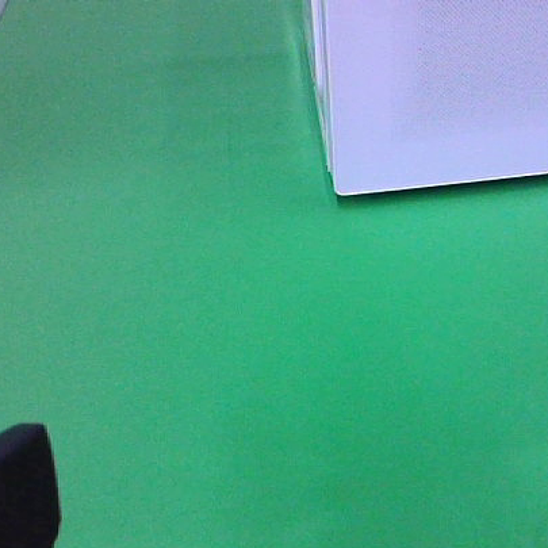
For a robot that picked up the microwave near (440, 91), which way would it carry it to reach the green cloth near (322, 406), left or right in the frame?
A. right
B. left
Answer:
B
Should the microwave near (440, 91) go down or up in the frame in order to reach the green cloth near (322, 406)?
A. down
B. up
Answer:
A
